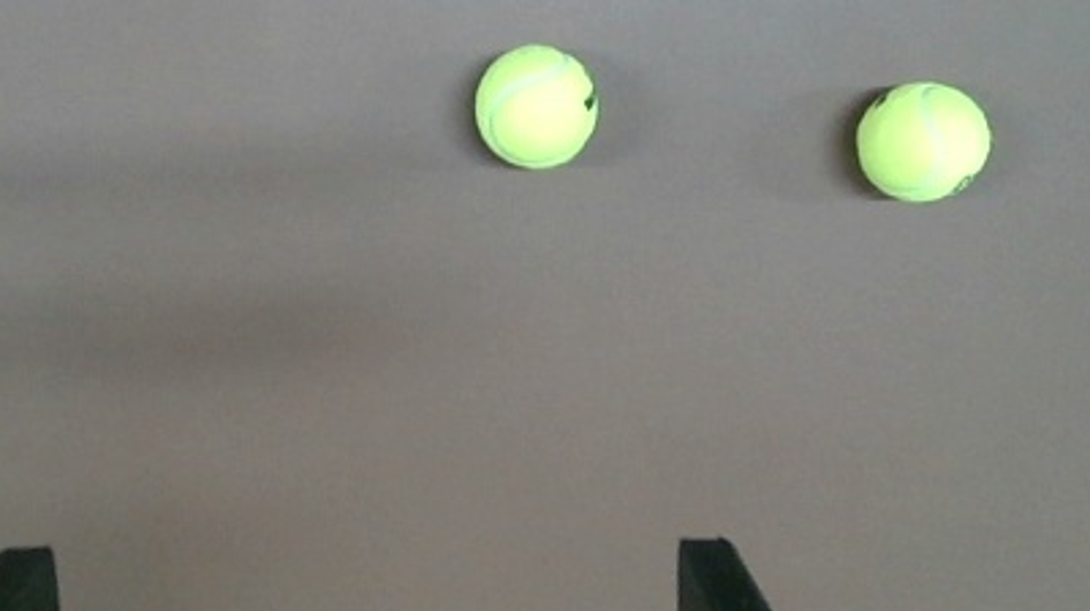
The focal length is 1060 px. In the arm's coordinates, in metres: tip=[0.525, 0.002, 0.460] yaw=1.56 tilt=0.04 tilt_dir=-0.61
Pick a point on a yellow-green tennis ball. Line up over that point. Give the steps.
Yellow-green tennis ball: pixel (536, 112)
Going straight down, the gripper lands at: (430, 162)
Error right in the picture ≈ 0.058 m
Error up in the picture ≈ 0.034 m
Picture right, in the arm's axes = (cos(yaw), sin(yaw)) = (cos(1.56), sin(1.56)) = (0.011, 1.000)
Picture up, in the arm's axes = (-sin(yaw), cos(yaw)) = (-1.000, 0.011)
Move = error right × picture right + error up × picture up = 0.058 × (0.011, 1.000) + 0.034 × (-1.000, 0.011) = (-0.033, 0.058) m
New position = tip + move = (0.525, 0.002) + (-0.033, 0.058) = (0.492, 0.060) m
Length of the move = √((-0.033)² + 0.058²) = 0.067 m
Already lined up (within 0.02 m)? 0.067 ≥ 0.02, so no
